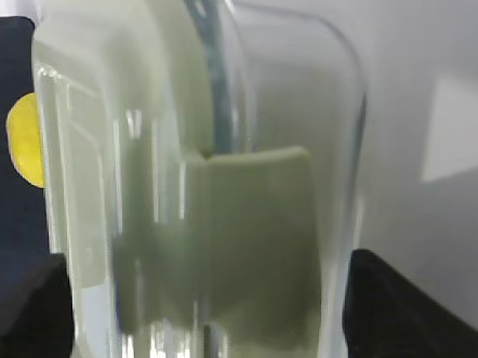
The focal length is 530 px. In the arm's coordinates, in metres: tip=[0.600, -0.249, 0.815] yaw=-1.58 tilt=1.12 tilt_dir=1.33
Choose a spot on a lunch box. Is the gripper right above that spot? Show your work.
Lunch box: pixel (208, 240)
Where the gripper would land: (205, 288)
Gap right in the image ≈ 0.025 m
Gap up in the image ≈ 0.021 m
Image right, in the arm's axes = (cos(yaw), sin(yaw)) = (cos(-1.58), sin(-1.58)) = (-0.009, -1.000)
Image up, in the arm's axes = (-sin(yaw), cos(yaw)) = (1.000, -0.009)
Move = gap right × image right + gap up × image up = 0.025 × (-0.009, -1.000) + 0.021 × (1.000, -0.009) = (0.021, -0.025) m
Target = tip + move = (0.600, -0.249) + (0.021, -0.025) = (0.621, -0.274) m
Length of the move = √(0.021² + (-0.025)²) = 0.033 m
Lined up (within 0.02 m)? 0.033 ≥ 0.02, so no
